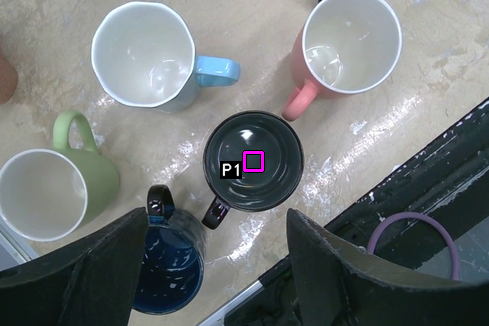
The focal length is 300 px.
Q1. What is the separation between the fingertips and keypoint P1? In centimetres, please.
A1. Keypoint P1 is 19.7 centimeters away.

